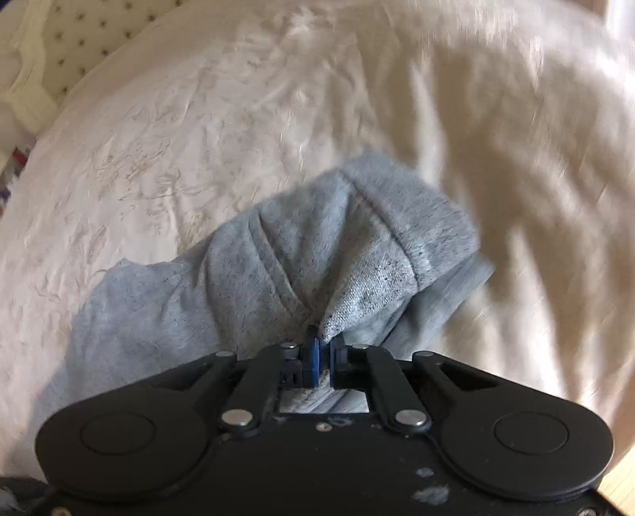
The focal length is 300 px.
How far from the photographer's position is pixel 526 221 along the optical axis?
0.171 m

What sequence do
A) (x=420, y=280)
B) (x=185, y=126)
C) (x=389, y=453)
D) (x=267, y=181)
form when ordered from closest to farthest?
(x=389, y=453), (x=420, y=280), (x=267, y=181), (x=185, y=126)

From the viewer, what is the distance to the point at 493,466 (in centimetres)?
3.8

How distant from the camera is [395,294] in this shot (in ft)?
0.440

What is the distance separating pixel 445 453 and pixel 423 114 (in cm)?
26.7

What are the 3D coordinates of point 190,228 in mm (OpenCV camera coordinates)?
(-141, -41, 295)

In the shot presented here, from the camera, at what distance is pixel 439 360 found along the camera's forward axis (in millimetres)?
85

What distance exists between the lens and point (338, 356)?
0.105 meters

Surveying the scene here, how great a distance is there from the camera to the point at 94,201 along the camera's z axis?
15.85 inches

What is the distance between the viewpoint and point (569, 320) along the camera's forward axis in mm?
143

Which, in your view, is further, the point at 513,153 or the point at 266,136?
the point at 266,136

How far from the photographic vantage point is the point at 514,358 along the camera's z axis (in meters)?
0.151

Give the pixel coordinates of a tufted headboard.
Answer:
(59, 40)

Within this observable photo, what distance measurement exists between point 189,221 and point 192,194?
43mm

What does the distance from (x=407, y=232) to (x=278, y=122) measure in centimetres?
25.8

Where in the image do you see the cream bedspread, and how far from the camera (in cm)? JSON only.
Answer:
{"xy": [198, 118], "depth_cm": 39.6}

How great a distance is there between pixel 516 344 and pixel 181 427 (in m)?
0.187

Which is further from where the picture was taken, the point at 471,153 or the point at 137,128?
the point at 137,128

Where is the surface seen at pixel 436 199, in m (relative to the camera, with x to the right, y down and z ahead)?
(0.064, -0.037, 0.152)

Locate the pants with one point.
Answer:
(278, 278)
